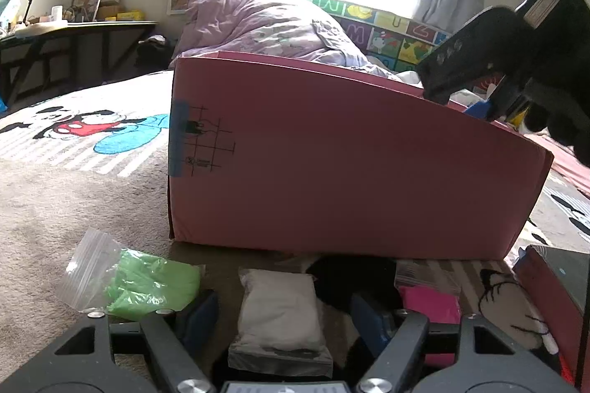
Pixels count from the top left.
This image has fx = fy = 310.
Input: How wide is the grey-white bagged packet at (x=280, y=314), so I know how far to open the claw? No need to be exact.
Output: 0.04 metres
